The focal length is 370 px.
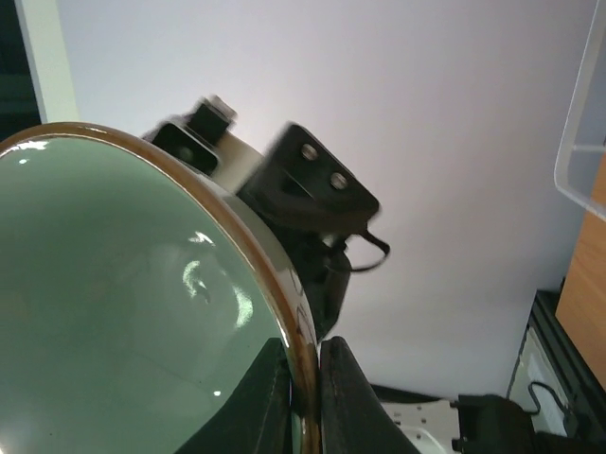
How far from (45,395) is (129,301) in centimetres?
4.3

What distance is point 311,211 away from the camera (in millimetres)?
155

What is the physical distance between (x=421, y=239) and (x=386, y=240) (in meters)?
0.062

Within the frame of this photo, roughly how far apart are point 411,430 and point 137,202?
16.40 inches

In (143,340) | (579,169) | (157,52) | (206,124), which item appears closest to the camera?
(143,340)

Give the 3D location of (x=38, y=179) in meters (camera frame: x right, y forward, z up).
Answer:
(-0.079, 0.109, 0.014)

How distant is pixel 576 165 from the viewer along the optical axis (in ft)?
1.808

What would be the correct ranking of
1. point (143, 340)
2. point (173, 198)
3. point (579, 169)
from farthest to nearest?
1. point (579, 169)
2. point (143, 340)
3. point (173, 198)

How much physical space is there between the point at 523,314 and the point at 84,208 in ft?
2.428

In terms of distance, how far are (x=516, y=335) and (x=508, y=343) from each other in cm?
2.3

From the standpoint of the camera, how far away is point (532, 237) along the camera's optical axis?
614 millimetres

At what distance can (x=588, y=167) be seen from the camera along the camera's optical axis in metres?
0.543

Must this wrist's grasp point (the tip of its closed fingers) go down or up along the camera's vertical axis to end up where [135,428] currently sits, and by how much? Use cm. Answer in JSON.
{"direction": "down", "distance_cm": 3.9}

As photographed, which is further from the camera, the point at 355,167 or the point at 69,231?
the point at 355,167

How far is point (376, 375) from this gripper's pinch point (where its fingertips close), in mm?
787

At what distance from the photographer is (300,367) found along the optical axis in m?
0.073

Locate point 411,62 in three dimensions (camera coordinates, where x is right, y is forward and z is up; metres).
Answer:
(0.170, 0.574, 0.253)

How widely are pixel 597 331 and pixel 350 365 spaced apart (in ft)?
1.699

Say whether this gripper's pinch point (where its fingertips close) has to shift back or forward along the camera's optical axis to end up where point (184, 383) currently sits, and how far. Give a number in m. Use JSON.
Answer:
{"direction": "forward", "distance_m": 0.034}

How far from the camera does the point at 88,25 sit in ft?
2.323

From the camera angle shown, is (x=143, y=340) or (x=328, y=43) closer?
(x=143, y=340)

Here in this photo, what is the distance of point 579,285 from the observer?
49.8 cm

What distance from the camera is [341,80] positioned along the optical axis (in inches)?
24.15

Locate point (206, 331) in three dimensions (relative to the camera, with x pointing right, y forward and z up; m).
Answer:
(-0.033, 0.129, -0.037)

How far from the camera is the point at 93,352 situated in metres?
0.133

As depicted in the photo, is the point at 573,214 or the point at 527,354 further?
the point at 527,354

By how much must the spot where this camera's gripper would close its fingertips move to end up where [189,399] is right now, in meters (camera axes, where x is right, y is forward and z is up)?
(-0.041, 0.033, -0.028)
